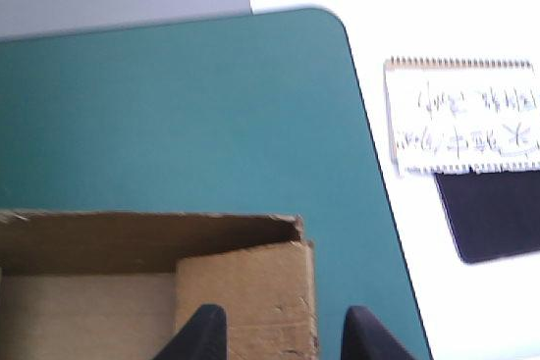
The sideways correction needed to align the end effector with the white notepad is 177 mm to the right.
The approach-axis offset between the TCP and the white notepad is 366 mm.
